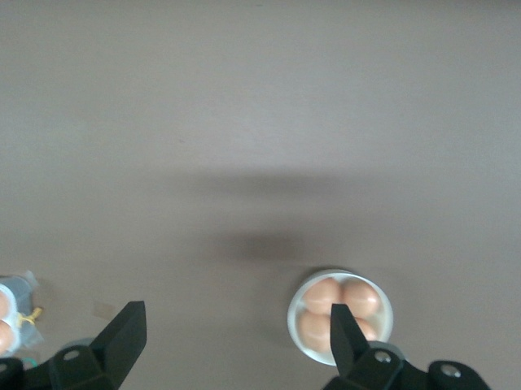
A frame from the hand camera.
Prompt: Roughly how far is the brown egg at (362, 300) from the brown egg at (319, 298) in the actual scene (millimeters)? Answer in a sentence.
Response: The Euclidean distance from the brown egg at (362, 300) to the brown egg at (319, 298) measures 51 mm.

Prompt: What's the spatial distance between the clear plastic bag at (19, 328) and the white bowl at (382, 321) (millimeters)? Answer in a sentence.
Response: The white bowl at (382, 321) lies at a distance from the clear plastic bag at (19, 328) of about 468 mm.

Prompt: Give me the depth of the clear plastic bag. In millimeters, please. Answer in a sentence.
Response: The distance from the camera to the clear plastic bag is 411 mm.

